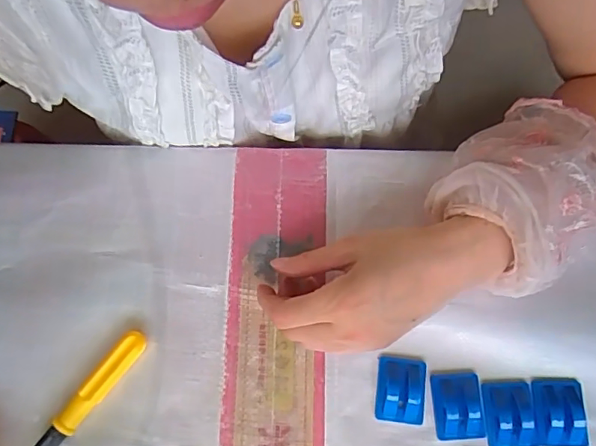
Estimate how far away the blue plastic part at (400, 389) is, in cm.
36.4
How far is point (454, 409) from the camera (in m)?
0.353
